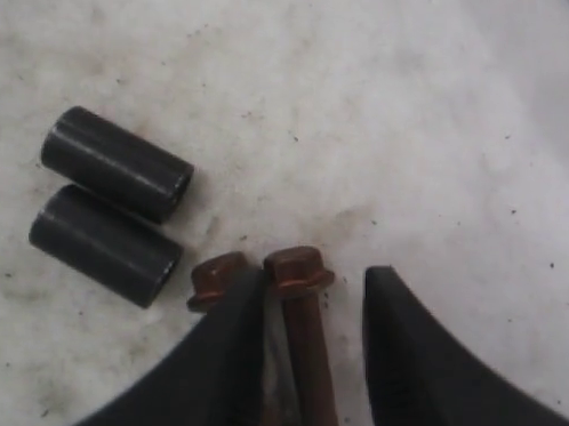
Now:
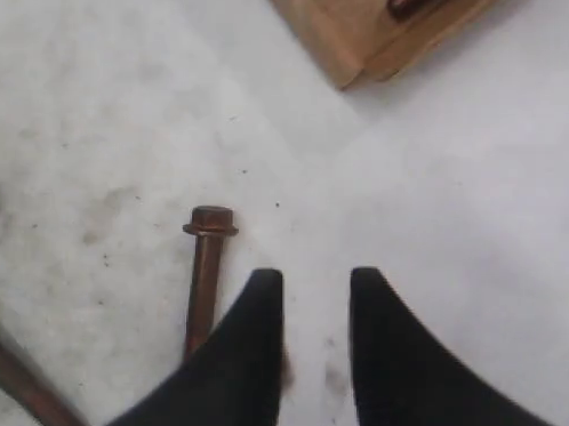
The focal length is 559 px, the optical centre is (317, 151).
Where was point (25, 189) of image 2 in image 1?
[237, 187]
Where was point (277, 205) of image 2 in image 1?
[551, 265]
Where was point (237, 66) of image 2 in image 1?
[519, 70]
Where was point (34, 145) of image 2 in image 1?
[257, 133]
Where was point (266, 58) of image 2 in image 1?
[558, 65]
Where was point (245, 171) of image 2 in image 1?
[513, 210]
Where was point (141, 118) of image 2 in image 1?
[391, 118]
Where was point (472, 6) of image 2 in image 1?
out of view
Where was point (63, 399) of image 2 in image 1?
out of view
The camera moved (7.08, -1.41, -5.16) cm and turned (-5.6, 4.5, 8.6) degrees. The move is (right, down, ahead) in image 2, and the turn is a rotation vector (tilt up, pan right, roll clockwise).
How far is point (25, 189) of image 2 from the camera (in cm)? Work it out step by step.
Match in image 1: (237, 187)
Lens distortion: small
Without the rotation = (237, 187) rotated by (5.6, -4.5, -8.6) degrees = (194, 148)
Shift in x = 194 - 25 = 169 px
Pixels from centre = 194 - 317 = -123 px
Depth = (focal length * move right - pixels from centre * move ahead) / shift = (559 * 7.08 - (-123) * (-5.16)) / 169 = (3957.72 - 634.68) / 169 = 3323.04 / 169 = 19.7 cm
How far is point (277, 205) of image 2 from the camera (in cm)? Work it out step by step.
Match in image 1: (551, 265)
Lens distortion: small
Without the rotation = (551, 265) rotated by (5.6, -4.5, -8.6) degrees = (508, 175)
Shift in x = 508 - 277 = 231 px
Pixels from centre = 508 - 317 = 191 px
Depth = (focal length * move right - pixels from centre * move ahead) / shift = (559 * 7.08 - 191 * (-5.16)) / 231 = (3957.72 - (-985.56)) / 231 = 4943.28 / 231 = 21.4 cm
